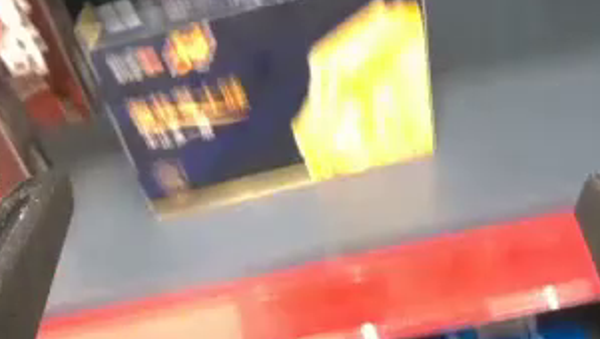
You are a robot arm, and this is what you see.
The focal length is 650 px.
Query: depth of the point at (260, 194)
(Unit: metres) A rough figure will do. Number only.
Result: 0.35
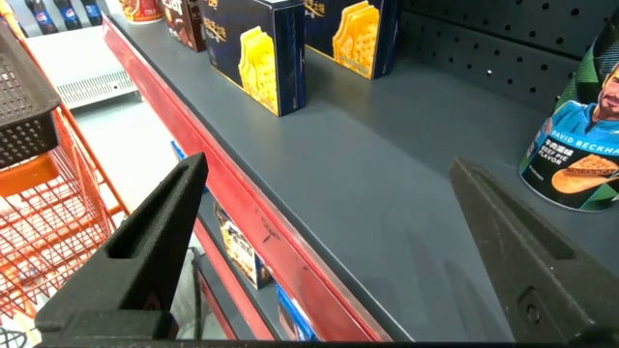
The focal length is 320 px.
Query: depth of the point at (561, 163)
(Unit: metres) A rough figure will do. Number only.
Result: 0.20
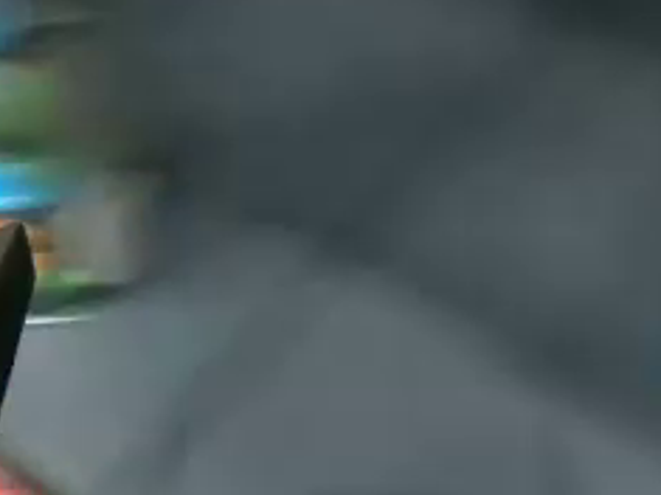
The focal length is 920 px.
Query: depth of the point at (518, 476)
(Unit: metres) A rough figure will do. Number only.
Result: 0.26
